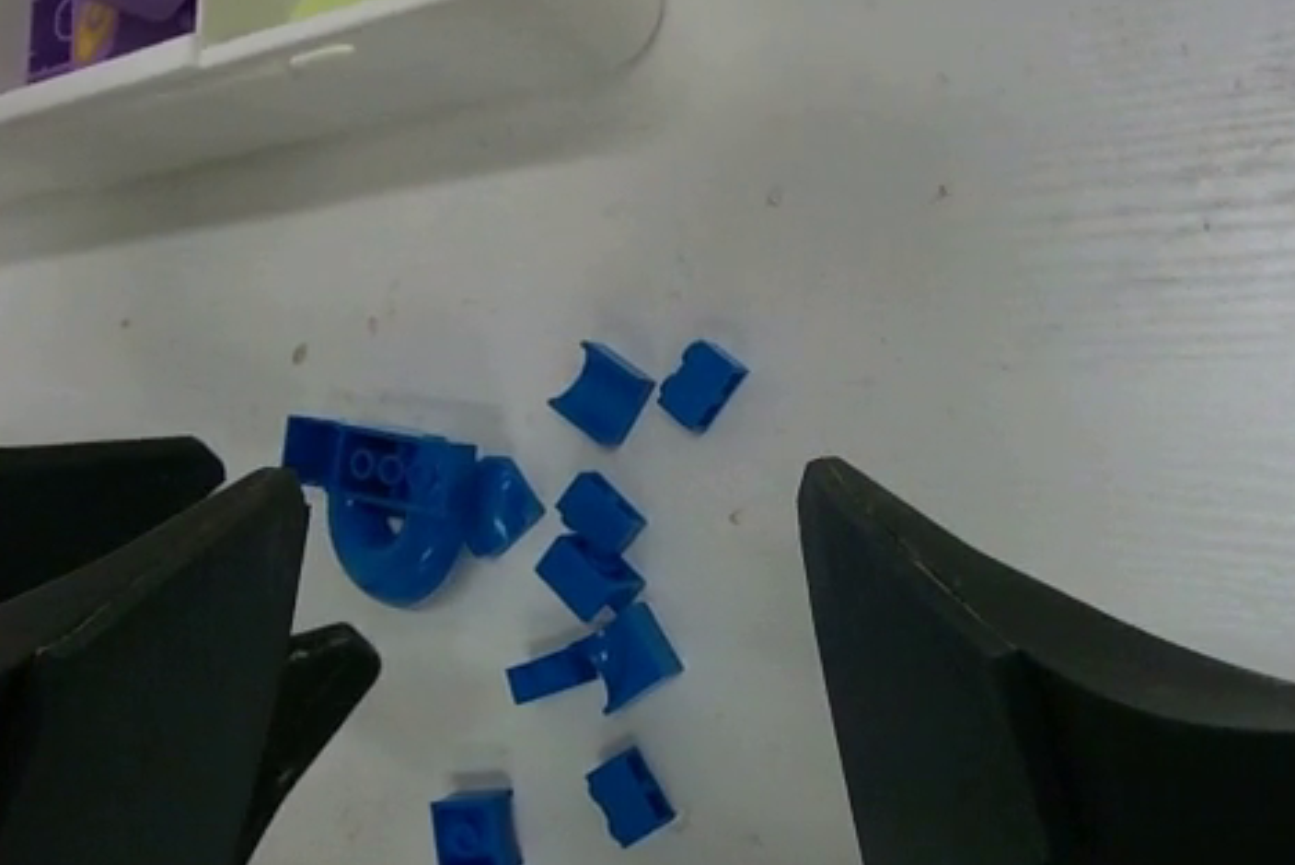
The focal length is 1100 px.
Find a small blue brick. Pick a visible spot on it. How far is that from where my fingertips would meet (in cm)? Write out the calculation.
Where the fingertips would meet: at (549, 486), depth ≈ 14.9 cm
Small blue brick: at (592, 504), depth ≈ 22.5 cm
Forward = object depth − fingertip depth = 22.5 − 14.9 = 7.6 cm
Right of the fingertips ≈ 0.6 cm
Down from the fingertips ≈ 1.3 cm
Distance = √(forward² + right² + down²) = √(7.6² + 0.6² + 1.3²) = 7.7 cm
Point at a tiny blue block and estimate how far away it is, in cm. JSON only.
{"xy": [476, 822], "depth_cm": 23.0}
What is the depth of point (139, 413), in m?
0.307
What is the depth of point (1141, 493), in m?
0.182
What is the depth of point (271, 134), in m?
0.275
